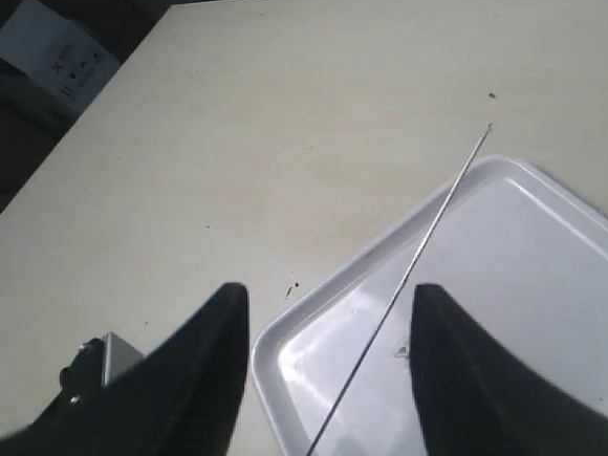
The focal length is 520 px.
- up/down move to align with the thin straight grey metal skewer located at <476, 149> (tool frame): 50 mm down.
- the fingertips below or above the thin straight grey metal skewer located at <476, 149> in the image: Below.
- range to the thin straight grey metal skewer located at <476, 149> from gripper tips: 330 mm.
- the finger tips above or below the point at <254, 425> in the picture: Above.
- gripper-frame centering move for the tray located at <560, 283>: 145 mm to the right, 102 mm down.
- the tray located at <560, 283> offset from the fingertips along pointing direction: 181 mm.
